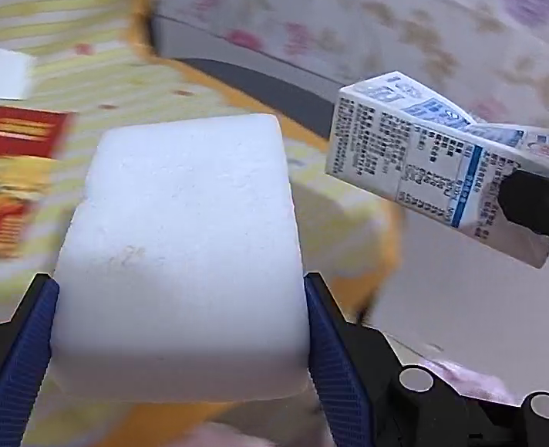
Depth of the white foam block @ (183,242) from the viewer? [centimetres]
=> 12.4 cm
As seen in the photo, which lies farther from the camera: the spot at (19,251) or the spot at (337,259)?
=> the spot at (337,259)
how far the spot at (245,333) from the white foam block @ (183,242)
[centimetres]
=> 3.2 cm
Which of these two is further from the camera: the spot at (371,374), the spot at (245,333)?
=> the spot at (245,333)
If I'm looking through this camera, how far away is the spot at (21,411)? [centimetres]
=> 7.7 cm
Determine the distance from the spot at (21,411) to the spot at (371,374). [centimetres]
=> 6.6 cm
